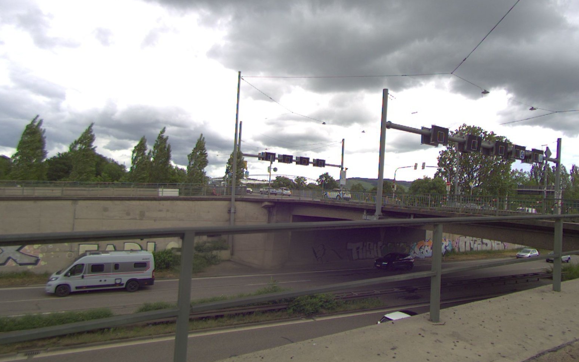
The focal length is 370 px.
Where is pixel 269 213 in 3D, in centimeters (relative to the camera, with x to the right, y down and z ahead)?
(-207, 321, 3754)

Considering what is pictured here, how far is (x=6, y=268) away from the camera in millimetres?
26929

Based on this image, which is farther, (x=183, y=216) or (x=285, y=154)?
(x=285, y=154)

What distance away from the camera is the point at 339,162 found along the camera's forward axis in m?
63.7

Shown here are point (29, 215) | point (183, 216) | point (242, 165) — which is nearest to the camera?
point (29, 215)

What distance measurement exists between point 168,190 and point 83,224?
10467mm

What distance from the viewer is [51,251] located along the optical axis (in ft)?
93.0

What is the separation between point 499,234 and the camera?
63.6 ft

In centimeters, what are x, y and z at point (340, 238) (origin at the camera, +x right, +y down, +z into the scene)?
(586, 635, 4171)

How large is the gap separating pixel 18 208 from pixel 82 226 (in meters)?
4.41

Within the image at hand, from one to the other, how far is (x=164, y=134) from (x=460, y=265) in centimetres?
4034

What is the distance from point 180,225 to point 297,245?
40.7 feet

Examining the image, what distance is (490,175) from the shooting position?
78051 mm

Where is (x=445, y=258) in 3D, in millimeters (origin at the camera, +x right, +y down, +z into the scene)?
(20251, 9722, 47003)

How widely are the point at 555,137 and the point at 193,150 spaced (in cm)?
4000

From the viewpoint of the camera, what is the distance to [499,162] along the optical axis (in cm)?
7781

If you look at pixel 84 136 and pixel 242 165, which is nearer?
pixel 84 136

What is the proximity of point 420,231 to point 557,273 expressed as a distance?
51.6 ft

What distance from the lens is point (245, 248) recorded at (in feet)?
118

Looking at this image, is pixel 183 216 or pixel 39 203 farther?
pixel 183 216

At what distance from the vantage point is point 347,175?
63452 mm

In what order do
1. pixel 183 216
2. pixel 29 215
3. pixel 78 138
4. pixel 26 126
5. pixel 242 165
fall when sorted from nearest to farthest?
pixel 29 215
pixel 183 216
pixel 26 126
pixel 78 138
pixel 242 165

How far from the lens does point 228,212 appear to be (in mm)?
35362
